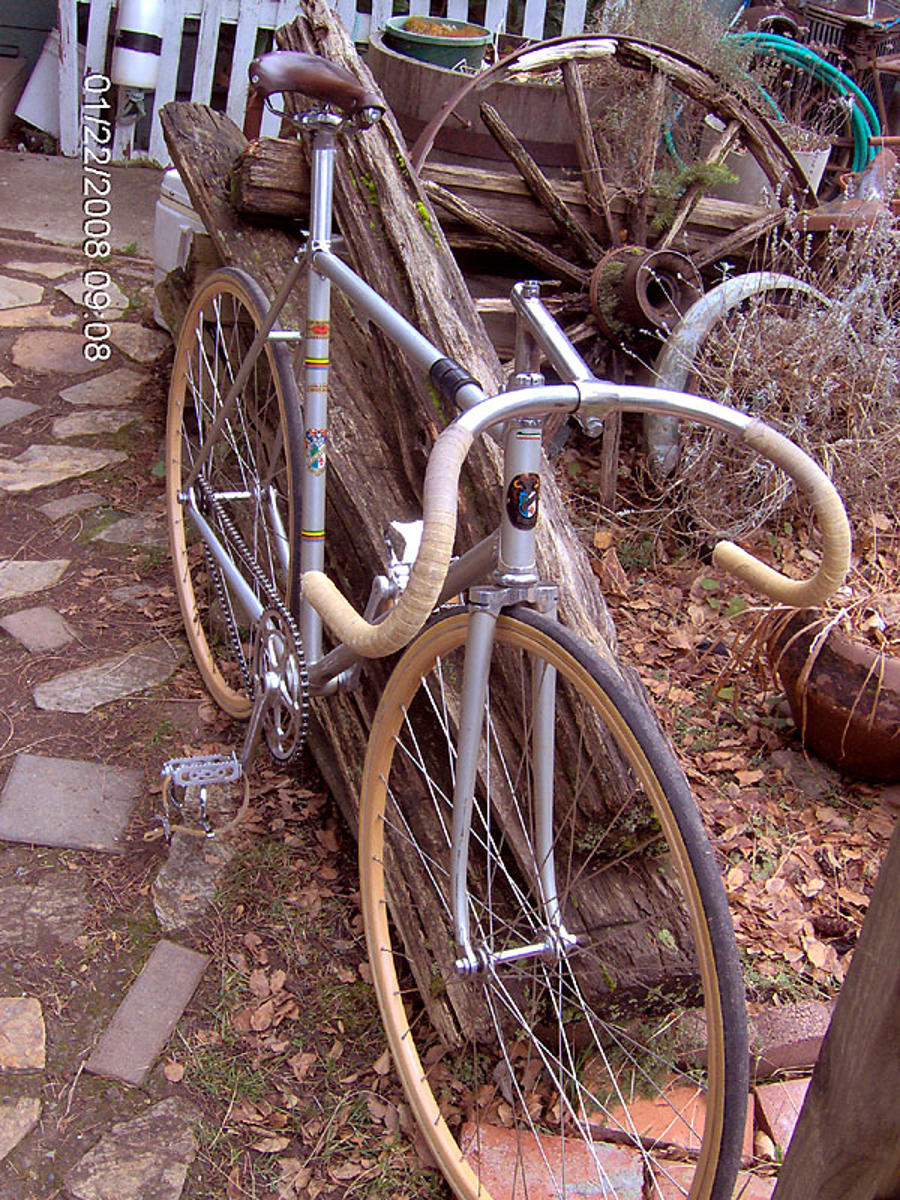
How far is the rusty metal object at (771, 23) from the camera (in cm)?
640.2
